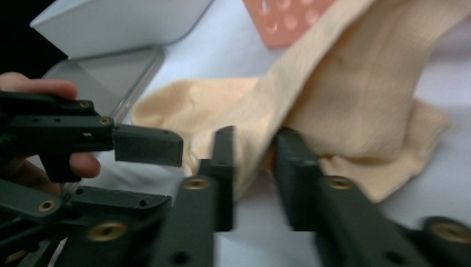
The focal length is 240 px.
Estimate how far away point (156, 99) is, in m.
0.187
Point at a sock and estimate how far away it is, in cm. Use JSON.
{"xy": [339, 100], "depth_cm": 9.3}
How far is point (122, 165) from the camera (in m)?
0.198
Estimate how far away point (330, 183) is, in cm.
7.2
